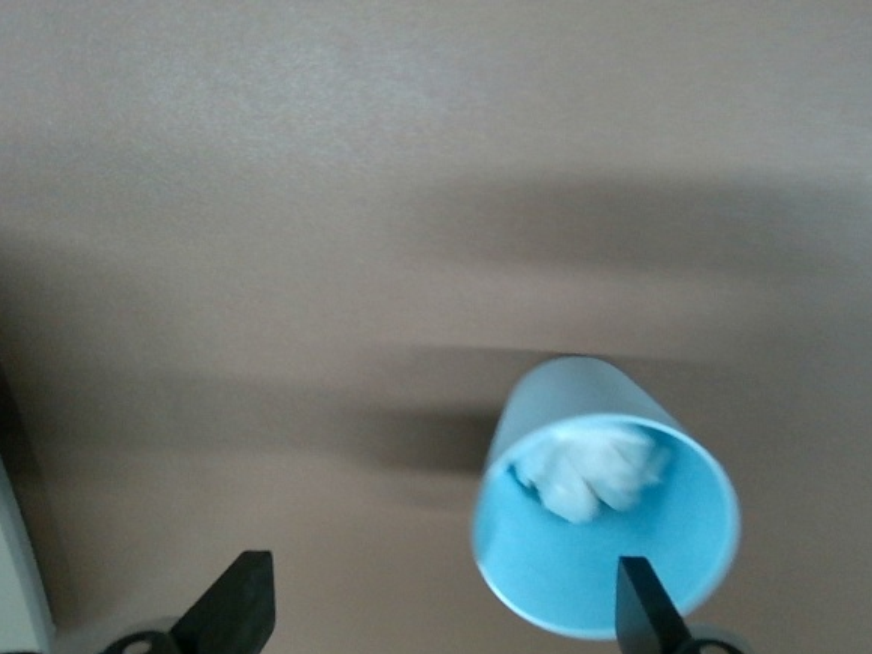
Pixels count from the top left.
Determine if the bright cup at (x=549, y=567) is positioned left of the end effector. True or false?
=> False
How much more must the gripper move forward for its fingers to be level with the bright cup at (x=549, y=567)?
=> Estimated 38 millimeters.
